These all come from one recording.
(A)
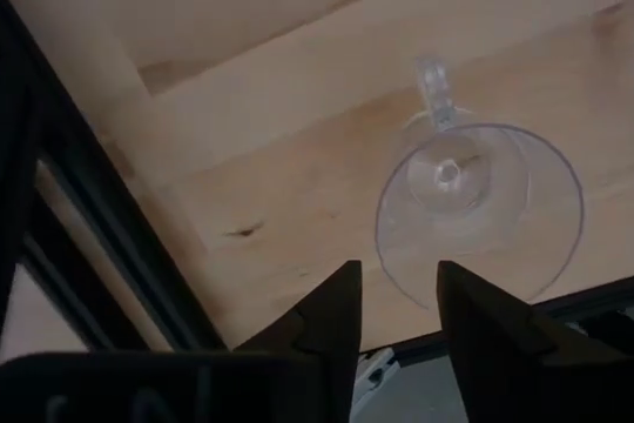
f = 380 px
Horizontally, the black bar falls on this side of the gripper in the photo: left
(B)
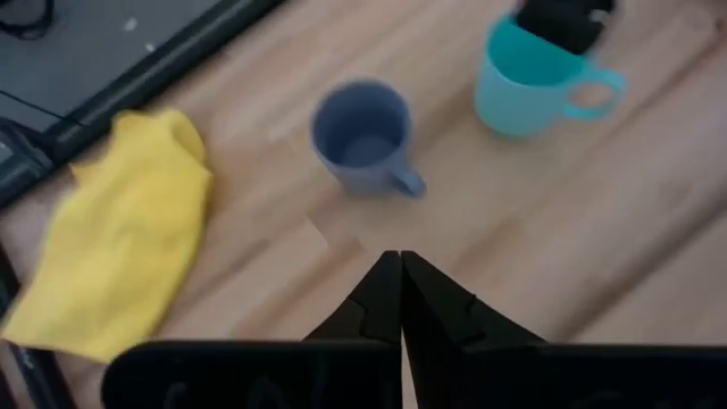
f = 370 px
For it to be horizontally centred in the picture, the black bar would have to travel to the right.
